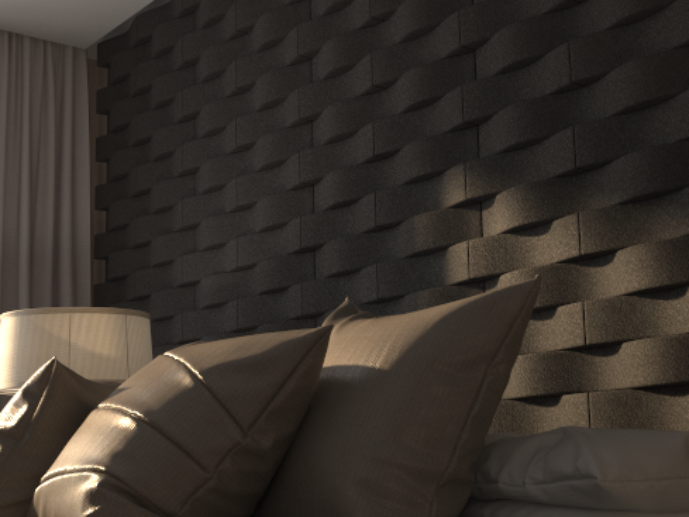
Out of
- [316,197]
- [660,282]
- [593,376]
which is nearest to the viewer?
[660,282]

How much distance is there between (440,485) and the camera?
2.15m

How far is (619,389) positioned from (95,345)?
1.68m

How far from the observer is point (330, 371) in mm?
2317

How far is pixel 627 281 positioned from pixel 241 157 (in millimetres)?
1882

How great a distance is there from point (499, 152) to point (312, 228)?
86 cm

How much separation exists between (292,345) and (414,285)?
1089 millimetres

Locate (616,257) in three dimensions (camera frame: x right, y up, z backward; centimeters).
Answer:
(59, 0, -264)

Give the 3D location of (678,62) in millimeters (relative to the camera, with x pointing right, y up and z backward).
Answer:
(694, 408, -2515)

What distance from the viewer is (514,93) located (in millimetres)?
2984

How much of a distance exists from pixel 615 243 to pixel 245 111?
1.85 metres

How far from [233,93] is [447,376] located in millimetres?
2236

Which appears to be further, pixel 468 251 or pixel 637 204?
pixel 468 251

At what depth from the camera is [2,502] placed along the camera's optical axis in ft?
8.22

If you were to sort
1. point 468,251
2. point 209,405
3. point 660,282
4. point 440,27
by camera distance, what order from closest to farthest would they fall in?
point 209,405
point 660,282
point 468,251
point 440,27

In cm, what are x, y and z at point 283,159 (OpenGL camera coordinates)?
(-18, 31, -389)

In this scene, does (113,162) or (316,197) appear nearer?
(316,197)

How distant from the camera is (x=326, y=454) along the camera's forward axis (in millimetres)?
2184

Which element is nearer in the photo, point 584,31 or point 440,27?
point 584,31

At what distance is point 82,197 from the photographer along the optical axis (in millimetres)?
5208

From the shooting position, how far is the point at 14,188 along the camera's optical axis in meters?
5.09

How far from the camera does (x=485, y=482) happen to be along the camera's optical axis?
89.2 inches

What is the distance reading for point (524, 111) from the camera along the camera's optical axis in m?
2.89
